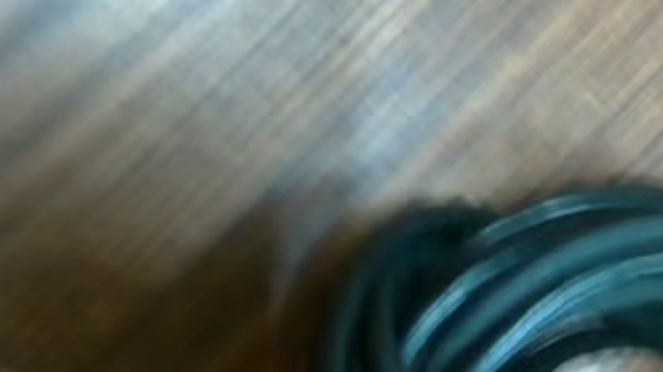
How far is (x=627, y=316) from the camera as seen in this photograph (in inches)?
4.38

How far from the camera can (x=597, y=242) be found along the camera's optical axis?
0.352 feet

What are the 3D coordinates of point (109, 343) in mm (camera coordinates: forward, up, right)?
(106, -21, -28)

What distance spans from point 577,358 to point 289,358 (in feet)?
0.135

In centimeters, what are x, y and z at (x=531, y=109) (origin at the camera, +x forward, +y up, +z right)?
(11.7, 1.1, 3.0)

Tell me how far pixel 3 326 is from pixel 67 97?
0.030 metres

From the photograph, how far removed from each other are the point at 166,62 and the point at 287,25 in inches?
0.64

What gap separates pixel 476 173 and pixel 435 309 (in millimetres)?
23

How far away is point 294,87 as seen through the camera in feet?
0.356

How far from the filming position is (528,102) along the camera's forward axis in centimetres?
11.7

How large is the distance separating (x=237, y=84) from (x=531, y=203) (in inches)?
1.79

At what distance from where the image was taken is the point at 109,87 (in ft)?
0.339

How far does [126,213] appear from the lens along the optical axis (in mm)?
105

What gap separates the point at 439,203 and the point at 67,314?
0.052m

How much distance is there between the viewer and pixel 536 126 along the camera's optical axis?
11.7cm

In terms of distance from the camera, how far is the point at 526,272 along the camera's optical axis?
0.106m

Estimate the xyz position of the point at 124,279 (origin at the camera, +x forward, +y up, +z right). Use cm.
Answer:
(10.6, -1.2, -2.6)

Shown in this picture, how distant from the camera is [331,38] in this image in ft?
0.358
